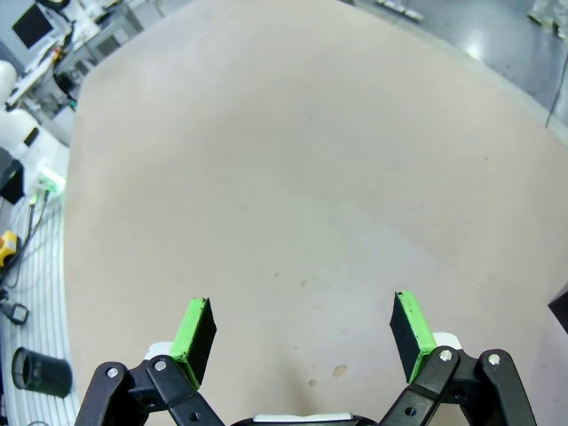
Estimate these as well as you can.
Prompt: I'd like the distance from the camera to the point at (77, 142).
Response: About 21.8 inches.

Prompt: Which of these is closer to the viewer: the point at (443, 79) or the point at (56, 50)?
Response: The point at (443, 79) sits closer.

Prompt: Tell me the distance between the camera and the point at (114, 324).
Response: About 12.2 inches from the camera.

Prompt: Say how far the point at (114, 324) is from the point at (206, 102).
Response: approx 13.0 inches

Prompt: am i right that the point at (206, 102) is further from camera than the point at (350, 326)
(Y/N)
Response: Y

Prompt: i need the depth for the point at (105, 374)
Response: Its depth is about 3.3 inches.

